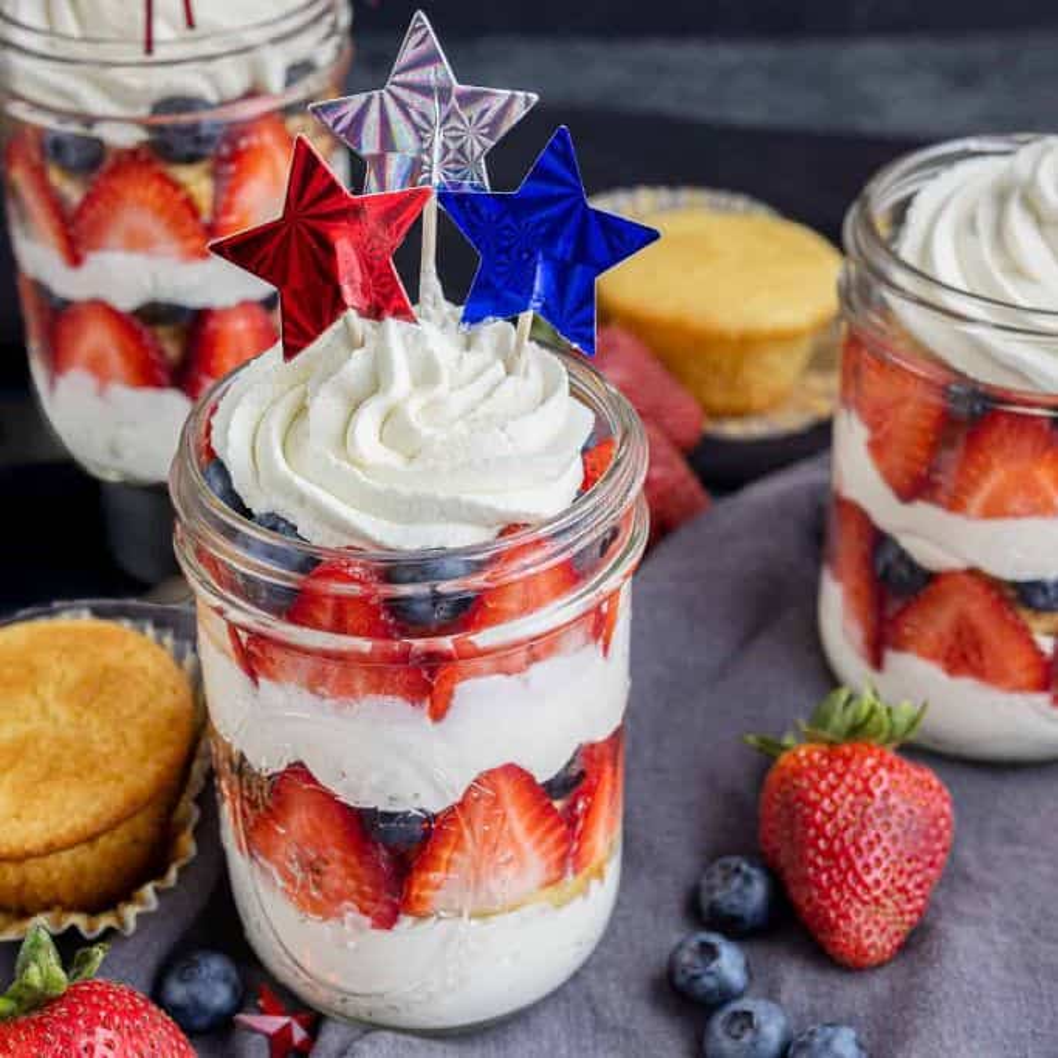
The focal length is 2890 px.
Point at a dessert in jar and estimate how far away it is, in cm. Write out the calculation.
Position in the image: (419, 659)
Endpoints: (406, 324), (431, 1024)
Span in the image = √((431 - 406)² + (1024 - 324)²) = 700 px
True span ≈ 12.4 cm
Depth = focal length × true span / span in the image = 2890 × 12.4 / 700 = 51.2 cm
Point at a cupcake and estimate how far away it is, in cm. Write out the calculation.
Position in the image: (728, 301)
Endpoints: (604, 276), (827, 326)
Span in the image = √((827 - 604)² + (326 - 276)²) = 229 px
True span ≈ 6.0 cm
Depth = focal length × true span / span in the image = 2890 × 6.0 / 229 = 75.7 cm
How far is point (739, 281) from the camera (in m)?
0.76
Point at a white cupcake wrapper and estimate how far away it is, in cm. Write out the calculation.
Position in the image: (826, 344)
Endpoints: (656, 186), (807, 428)
Span in the image = √((807 - 656)² + (428 - 186)²) = 285 px
True span ≈ 7.7 cm
Depth = focal length × true span / span in the image = 2890 × 7.7 / 285 = 78.1 cm
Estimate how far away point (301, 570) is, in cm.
49.5
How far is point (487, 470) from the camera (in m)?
0.50
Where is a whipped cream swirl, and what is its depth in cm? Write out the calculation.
Position in the image: (405, 434)
Endpoints: (212, 437), (590, 431)
Span in the image = √((590 - 212)² + (437 - 431)²) = 378 px
True span ≈ 6.6 cm
Depth = focal length × true span / span in the image = 2890 × 6.6 / 378 = 50.5 cm
